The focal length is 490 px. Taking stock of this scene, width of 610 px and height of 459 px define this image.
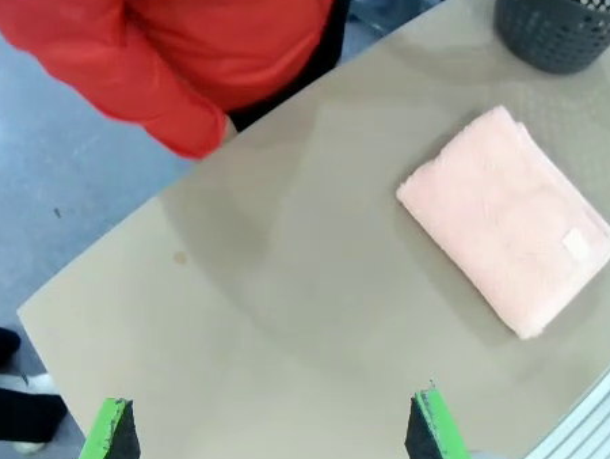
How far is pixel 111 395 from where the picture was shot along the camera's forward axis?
607 mm

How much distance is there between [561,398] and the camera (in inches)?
22.77

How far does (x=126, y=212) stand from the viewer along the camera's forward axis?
1.64 metres

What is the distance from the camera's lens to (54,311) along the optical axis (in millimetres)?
646

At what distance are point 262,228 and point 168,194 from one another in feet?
0.49

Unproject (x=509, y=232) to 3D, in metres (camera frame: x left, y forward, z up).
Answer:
(-0.266, 0.605, -0.001)

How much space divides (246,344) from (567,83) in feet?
2.17

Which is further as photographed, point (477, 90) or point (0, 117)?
point (0, 117)

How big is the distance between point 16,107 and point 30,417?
1.34 meters

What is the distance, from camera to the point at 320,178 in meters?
0.69

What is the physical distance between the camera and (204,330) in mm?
630

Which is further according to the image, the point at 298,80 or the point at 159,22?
the point at 298,80

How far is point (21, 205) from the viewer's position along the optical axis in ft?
5.53

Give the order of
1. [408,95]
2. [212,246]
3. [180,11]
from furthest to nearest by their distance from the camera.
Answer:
1. [408,95]
2. [212,246]
3. [180,11]

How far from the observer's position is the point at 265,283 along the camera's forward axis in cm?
64.6

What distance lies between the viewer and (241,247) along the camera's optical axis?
66.2cm

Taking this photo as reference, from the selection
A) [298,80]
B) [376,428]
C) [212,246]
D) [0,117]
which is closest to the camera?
[376,428]

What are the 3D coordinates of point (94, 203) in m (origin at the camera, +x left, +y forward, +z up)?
(0.758, 1.665, 0.105)

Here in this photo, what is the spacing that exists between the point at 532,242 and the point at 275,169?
365 millimetres

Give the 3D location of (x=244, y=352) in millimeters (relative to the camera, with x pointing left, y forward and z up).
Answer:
(78, 619, -158)

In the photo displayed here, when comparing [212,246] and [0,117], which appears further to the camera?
[0,117]

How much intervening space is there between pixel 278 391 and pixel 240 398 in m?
0.05

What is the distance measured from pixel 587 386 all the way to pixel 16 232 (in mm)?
1845
